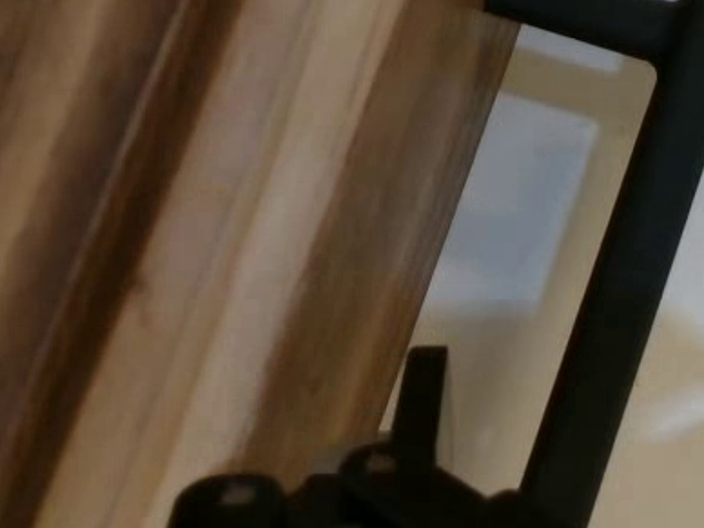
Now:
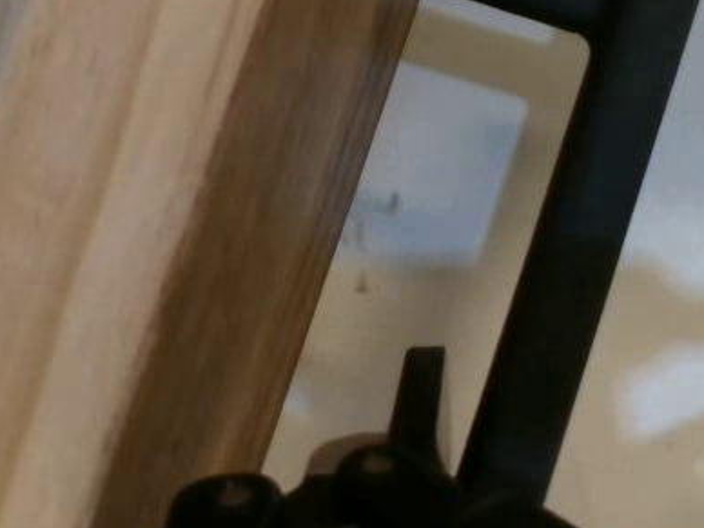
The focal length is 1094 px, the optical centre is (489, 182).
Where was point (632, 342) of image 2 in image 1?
out of view
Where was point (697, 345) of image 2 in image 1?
out of view
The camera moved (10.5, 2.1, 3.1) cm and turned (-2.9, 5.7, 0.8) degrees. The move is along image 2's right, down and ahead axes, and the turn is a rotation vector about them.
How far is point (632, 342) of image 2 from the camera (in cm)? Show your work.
Match in image 1: out of view, so can't triangulate
Depth ≈ 25.3 cm
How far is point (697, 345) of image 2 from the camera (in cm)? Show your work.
Match in image 1: out of view, so can't triangulate
Depth ≈ 25.2 cm
